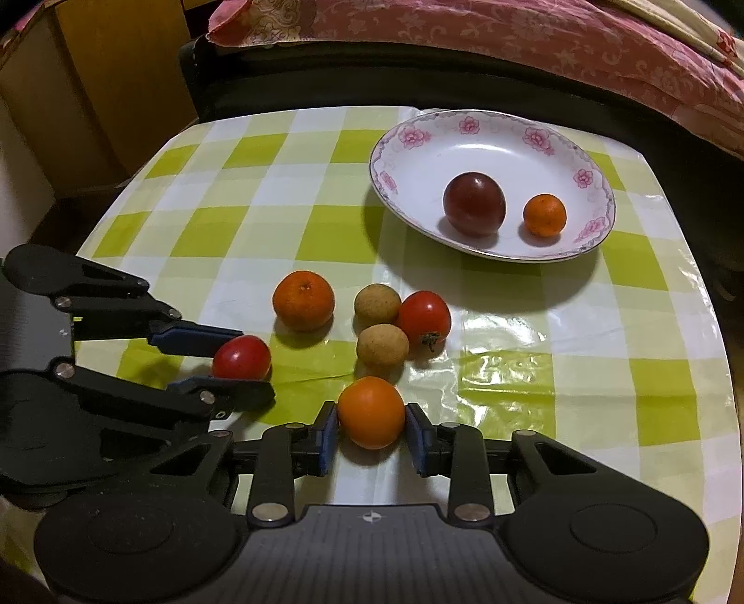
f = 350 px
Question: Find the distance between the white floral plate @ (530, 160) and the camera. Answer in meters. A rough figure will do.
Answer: Estimated at 0.25m.

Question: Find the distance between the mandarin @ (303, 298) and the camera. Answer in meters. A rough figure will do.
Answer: Estimated at 0.18m.

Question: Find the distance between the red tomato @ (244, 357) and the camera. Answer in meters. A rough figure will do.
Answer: Estimated at 0.17m.

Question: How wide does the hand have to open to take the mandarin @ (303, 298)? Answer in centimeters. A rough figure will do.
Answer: 3cm, roughly.

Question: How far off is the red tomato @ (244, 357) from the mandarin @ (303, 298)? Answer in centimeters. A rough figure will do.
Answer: ~4cm

